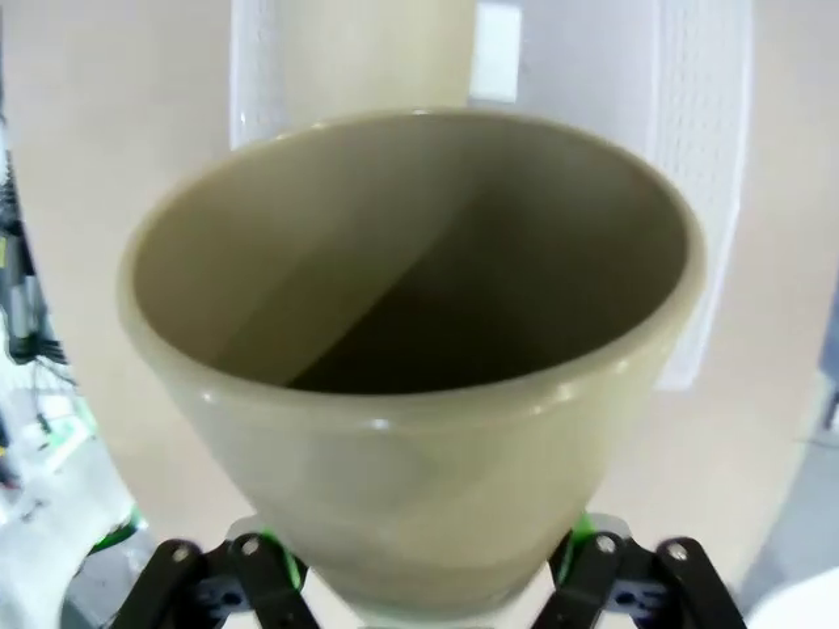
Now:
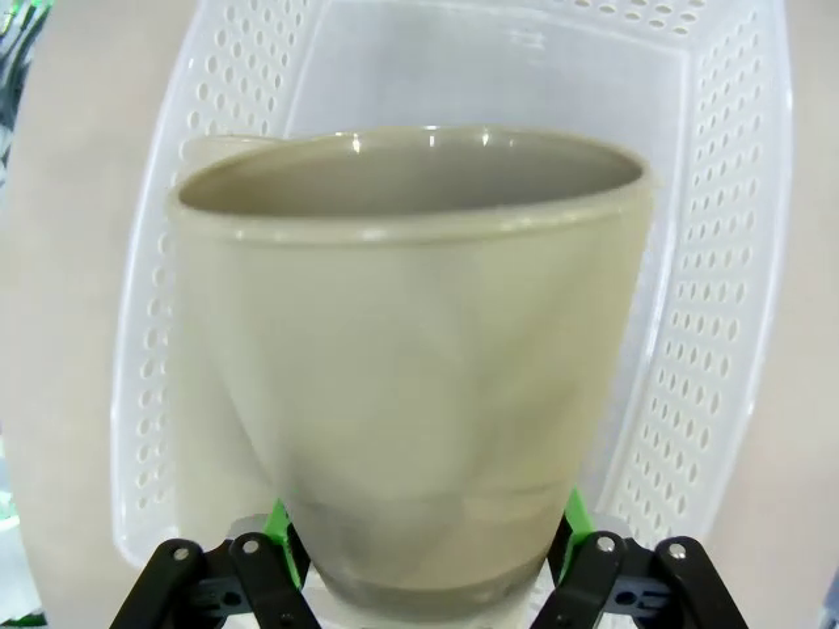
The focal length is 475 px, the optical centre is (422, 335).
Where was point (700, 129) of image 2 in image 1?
out of view
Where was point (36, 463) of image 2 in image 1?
[107, 353]
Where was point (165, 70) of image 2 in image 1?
out of view
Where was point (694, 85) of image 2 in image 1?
out of view
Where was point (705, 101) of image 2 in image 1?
out of view
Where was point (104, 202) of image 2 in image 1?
[138, 79]
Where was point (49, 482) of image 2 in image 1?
[125, 366]
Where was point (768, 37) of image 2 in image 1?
out of view
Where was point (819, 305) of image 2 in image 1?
[783, 85]
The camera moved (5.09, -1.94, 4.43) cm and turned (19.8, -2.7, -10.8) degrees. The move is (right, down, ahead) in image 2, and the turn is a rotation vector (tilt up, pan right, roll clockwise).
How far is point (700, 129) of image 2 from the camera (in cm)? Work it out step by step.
In image 1: out of view, so can't triangulate
Estimated depth ~ 16.6 cm
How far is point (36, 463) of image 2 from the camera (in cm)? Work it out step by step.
In image 1: (107, 353)
Lens distortion: too large to triangulate
Estimated depth ~ 25.7 cm
